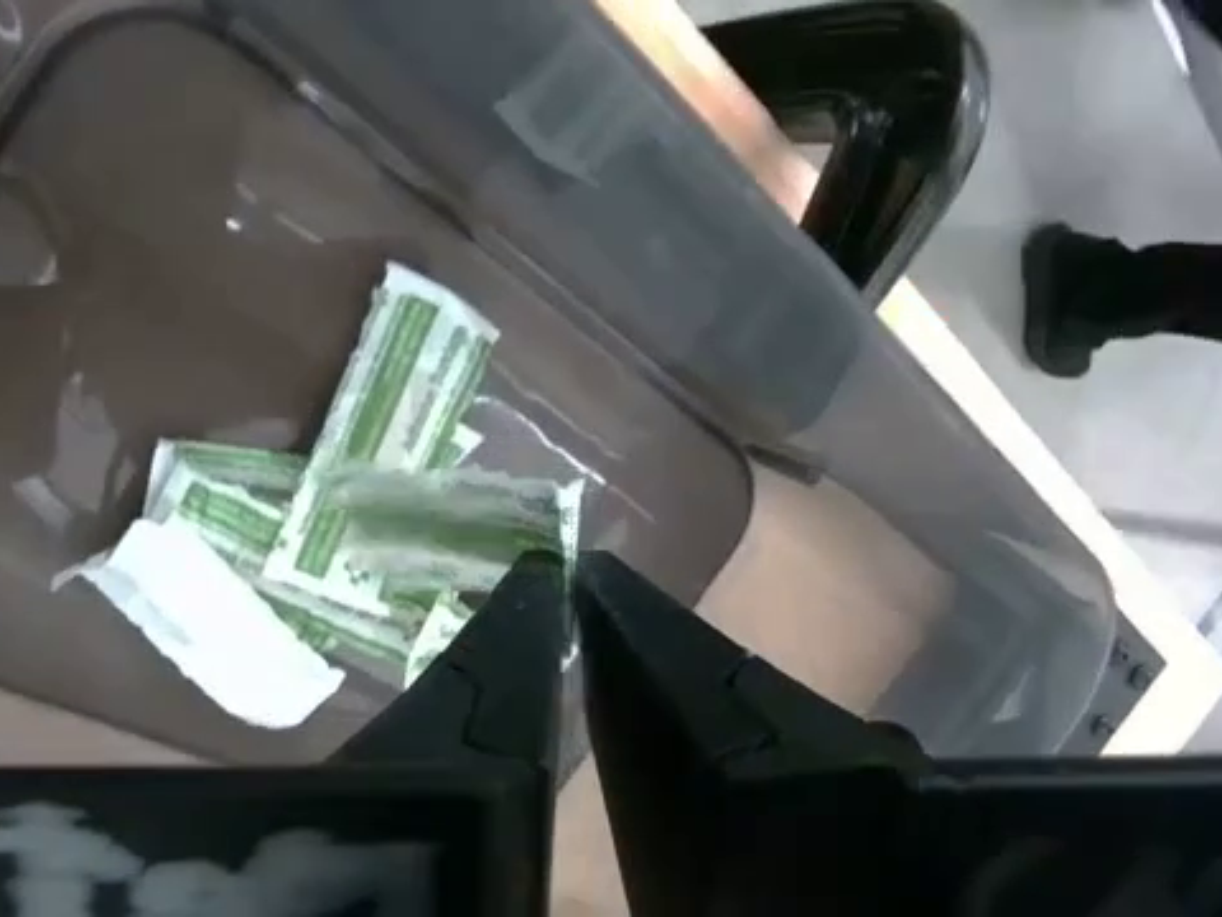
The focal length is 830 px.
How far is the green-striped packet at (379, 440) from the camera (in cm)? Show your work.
Actual size ≈ 2.5 cm
Opposite edges: (328, 420), (439, 464)
Apparent size = √((439 - 328)² + (464 - 420)²) = 119 px
Depth = focal length × actual size / apparent size = 830 × 2.5 / 119 = 17.4 cm
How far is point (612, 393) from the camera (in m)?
0.19
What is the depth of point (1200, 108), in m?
1.06
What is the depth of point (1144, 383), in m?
1.13
